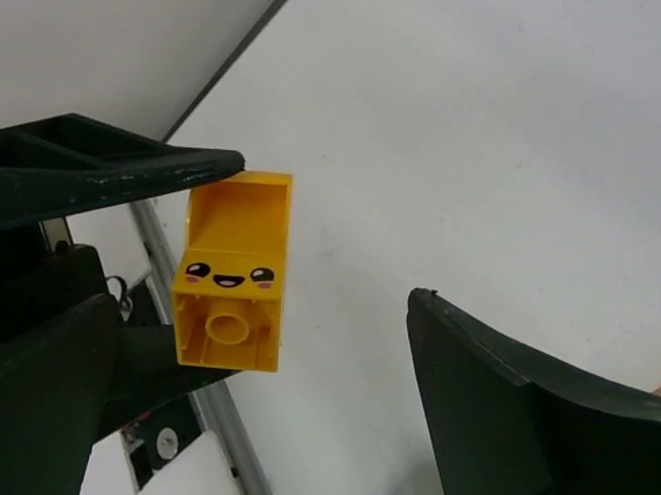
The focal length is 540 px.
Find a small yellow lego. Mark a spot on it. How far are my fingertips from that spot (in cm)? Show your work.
Where the fingertips would meet: at (262, 303), depth ≈ 14.9 cm
Small yellow lego: at (229, 283), depth ≈ 15.1 cm
Forward = object depth - fingertip depth = 15.1 - 14.9 = 0.2 cm
Right of the fingertips ≈ -0.9 cm
Down from the fingertips ≈ -0.5 cm
Total distance = √(forward² + right² + down²) = √(0.2² + (-0.9)² + (-0.5)²) = 1.0 cm
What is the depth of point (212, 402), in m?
0.514
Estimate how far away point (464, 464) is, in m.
0.103
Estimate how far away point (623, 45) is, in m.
0.363
